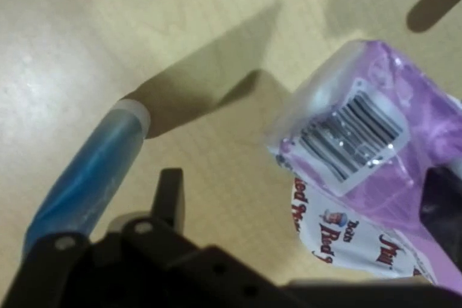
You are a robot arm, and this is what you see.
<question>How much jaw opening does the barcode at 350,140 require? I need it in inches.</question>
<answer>Approximately 1.3 inches.</answer>
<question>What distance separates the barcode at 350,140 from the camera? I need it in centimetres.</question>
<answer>Its depth is about 16.6 centimetres.</answer>
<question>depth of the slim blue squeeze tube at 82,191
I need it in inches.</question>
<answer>Its depth is about 6.8 inches.</answer>
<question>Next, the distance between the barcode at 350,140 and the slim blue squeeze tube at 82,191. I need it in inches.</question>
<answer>About 4.1 inches.</answer>
